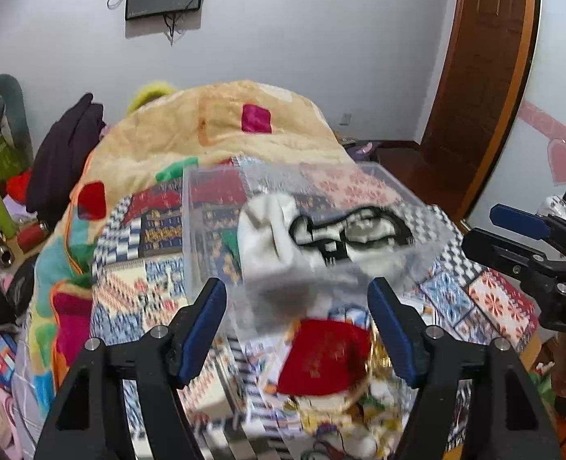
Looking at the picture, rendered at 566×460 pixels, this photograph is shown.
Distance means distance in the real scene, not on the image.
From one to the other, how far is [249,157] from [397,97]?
1802 mm

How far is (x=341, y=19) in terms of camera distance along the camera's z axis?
1.114m

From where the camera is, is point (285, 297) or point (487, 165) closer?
point (285, 297)

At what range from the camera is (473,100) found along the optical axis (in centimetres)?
130.9

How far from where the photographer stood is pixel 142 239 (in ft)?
0.881

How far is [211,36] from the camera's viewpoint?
1000 mm

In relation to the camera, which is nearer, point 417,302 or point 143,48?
point 417,302

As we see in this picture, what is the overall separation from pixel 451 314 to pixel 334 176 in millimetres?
230

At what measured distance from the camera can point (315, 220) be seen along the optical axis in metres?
0.331

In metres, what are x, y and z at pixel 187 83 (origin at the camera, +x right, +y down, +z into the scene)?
(-0.541, -0.801, 1.146)

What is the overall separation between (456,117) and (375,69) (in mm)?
795

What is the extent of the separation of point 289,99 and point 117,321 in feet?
2.381

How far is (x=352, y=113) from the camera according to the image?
5.441 feet

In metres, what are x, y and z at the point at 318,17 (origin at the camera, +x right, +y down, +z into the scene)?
(0.189, -1.253, 1.077)

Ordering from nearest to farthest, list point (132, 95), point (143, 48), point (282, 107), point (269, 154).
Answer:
point (269, 154)
point (282, 107)
point (143, 48)
point (132, 95)

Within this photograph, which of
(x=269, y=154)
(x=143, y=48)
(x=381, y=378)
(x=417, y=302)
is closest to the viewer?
(x=381, y=378)

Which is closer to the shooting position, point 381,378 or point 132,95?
point 381,378

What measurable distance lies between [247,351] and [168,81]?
141.7 cm

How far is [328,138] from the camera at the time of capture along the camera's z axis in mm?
714

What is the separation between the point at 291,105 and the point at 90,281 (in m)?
0.679

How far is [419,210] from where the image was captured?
26.1cm

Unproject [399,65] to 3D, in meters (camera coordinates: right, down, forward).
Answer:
(0.869, -1.244, 1.451)

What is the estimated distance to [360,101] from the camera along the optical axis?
1605 mm
